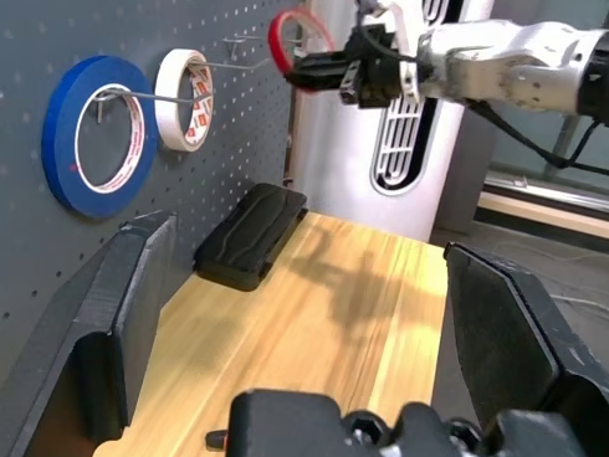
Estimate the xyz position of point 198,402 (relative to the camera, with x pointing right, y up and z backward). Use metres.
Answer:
(-0.095, -0.156, -0.437)

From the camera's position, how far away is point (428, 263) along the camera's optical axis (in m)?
0.61

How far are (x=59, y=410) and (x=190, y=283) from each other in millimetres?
506

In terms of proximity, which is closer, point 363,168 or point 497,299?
point 497,299

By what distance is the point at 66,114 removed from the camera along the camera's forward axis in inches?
11.98

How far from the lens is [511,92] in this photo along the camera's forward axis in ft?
1.36

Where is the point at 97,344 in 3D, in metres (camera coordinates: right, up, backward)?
(-0.034, -0.019, -0.079)

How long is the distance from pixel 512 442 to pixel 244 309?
1.595 feet

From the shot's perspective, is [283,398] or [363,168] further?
[363,168]

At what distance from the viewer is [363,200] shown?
1061 millimetres

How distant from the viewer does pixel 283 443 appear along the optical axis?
6.0 centimetres

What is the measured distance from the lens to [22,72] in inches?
11.10

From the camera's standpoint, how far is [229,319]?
0.53 m

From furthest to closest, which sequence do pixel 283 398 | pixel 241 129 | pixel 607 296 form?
pixel 607 296 > pixel 241 129 > pixel 283 398

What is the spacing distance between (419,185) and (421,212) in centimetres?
7.3

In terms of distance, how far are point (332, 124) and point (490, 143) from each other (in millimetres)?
902

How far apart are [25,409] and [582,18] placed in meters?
2.34

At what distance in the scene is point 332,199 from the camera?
3.637ft

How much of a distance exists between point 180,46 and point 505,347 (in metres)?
0.41

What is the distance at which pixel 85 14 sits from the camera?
319 mm

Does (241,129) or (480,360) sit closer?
(480,360)

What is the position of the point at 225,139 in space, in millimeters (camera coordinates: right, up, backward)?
(-90, 100, -552)

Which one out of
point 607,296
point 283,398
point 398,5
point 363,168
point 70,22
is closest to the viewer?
point 283,398
